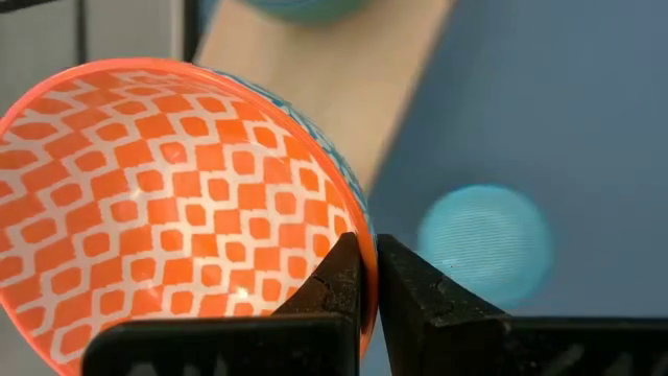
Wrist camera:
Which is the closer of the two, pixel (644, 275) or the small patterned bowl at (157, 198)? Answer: The small patterned bowl at (157, 198).
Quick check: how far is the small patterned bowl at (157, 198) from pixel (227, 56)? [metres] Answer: 0.196 metres.
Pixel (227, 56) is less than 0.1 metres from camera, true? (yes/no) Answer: No.
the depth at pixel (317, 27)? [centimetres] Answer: 28.1 centimetres.
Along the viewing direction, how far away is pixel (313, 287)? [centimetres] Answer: 6.9 centimetres.
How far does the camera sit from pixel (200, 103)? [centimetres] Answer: 12.7 centimetres.
